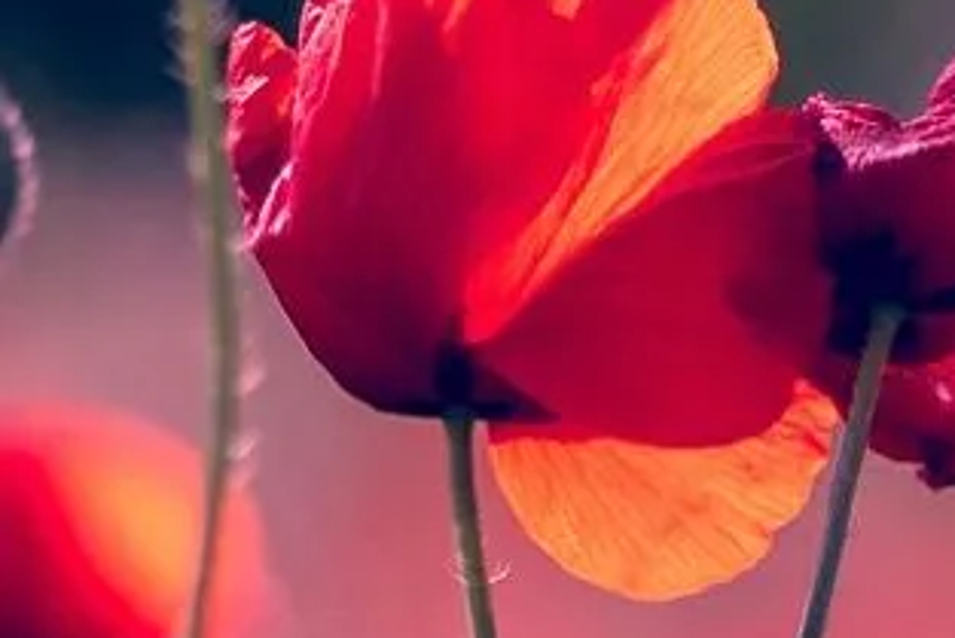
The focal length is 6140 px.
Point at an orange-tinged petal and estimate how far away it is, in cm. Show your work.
Location: (663, 502)
Edge pixels: (514, 514), (813, 483)
Apparent span = sqrt((813 - 514)**2 + (514 - 483)**2) = 301 px
Physical span ~ 2.8 cm
Distance = focal length * physical span / apparent span = 6140 * 2.8 / 301 = 57.1 cm
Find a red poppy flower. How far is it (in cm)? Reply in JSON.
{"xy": [547, 227], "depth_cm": 53.7}
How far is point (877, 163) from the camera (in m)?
0.530
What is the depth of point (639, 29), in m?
0.530
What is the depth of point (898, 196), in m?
0.530
